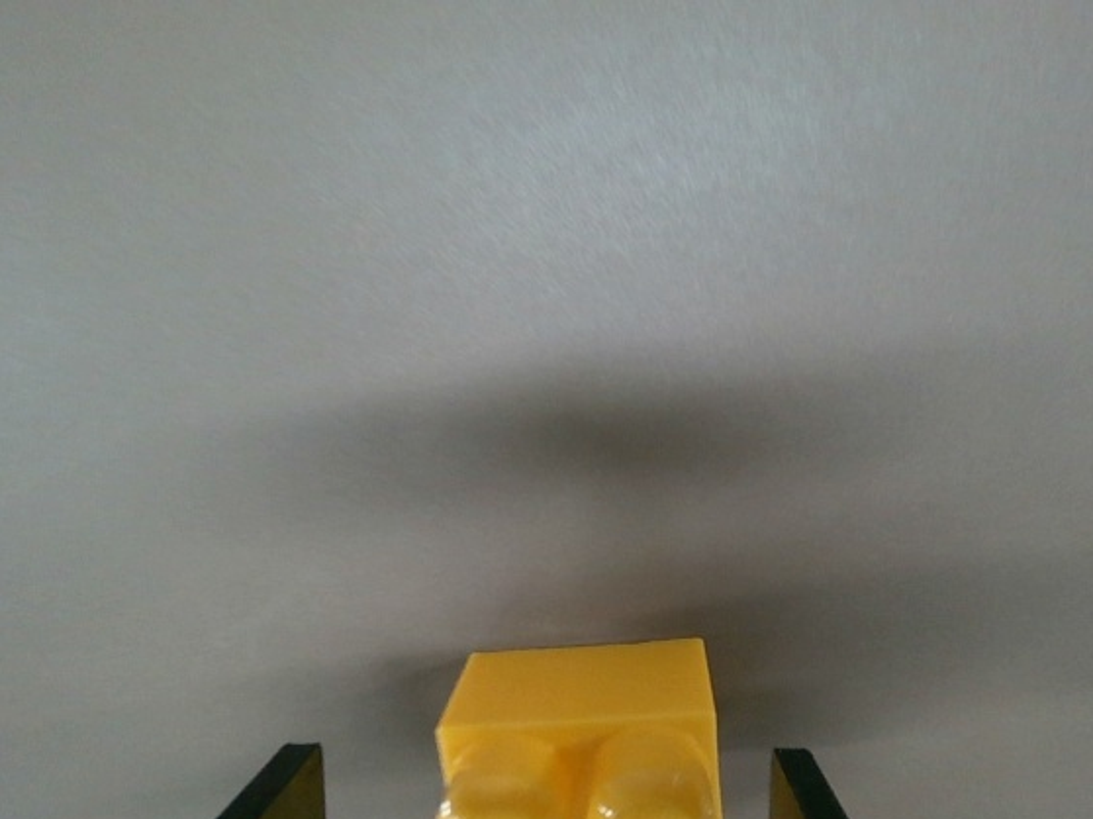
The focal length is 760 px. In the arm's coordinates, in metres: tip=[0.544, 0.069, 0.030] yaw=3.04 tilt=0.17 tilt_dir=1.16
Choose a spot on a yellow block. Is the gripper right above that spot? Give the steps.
Yellow block: at (567, 743)
Going straight down, the gripper lands at: (550, 765)
Error right in the picture ≈ 0.003 m
Error up in the picture ≈ 0.002 m
Picture right, in the arm's axes = (cos(yaw), sin(yaw)) = (cos(3.04), sin(3.04)) = (-0.995, 0.101)
Picture up, in the arm's axes = (-sin(yaw), cos(yaw)) = (-0.101, -0.995)
Move = error right × picture right + error up × picture up = 0.003 × (-0.995, 0.101) + 0.002 × (-0.101, -0.995) = (-0.003, -0.002) m
New position = tip + move = (0.544, 0.069) + (-0.003, -0.002) = (0.541, 0.067) m
Distance to move = √((-0.003)² + (-0.002)²) = 0.004 m
Lined up (within 0.02 m)? 0.004 < 0.02, so yes
